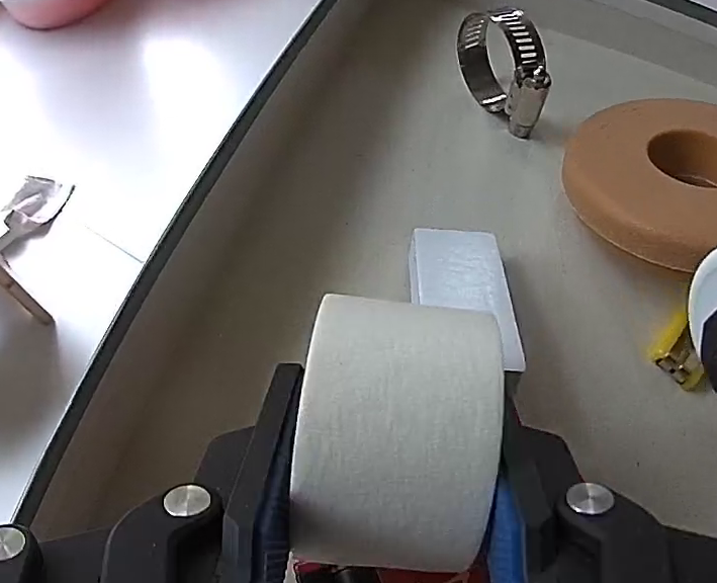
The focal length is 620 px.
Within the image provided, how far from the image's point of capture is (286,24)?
3.546 ft

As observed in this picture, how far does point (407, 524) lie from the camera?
3.45 inches

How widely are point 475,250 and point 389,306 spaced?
0.066 m

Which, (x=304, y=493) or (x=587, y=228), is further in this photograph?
(x=587, y=228)

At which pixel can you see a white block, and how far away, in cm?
(466, 280), 15.4 cm

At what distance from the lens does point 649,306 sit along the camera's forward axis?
17.1 centimetres

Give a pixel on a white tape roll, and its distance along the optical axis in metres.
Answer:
[395,346], 0.095 metres

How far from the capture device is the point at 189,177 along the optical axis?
89.0 cm

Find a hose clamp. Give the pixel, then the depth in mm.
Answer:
[503,67], 193 mm

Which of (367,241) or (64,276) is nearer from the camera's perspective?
(367,241)

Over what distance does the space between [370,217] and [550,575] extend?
0.127 metres

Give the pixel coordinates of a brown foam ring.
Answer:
[688,169]

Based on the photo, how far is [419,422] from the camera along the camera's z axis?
0.088m

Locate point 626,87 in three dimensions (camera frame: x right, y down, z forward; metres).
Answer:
(0.107, -0.080, 0.222)

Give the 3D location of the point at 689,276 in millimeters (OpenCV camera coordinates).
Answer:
(104, -3, 176)

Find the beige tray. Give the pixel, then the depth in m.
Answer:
(240, 145), 0.156 m

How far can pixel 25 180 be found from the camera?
2.851 ft

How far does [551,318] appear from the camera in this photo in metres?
0.168

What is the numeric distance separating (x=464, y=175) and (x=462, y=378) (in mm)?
113

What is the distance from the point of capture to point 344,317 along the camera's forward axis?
0.324ft

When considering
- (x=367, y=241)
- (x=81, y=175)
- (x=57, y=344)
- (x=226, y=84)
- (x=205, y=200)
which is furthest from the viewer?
(x=226, y=84)
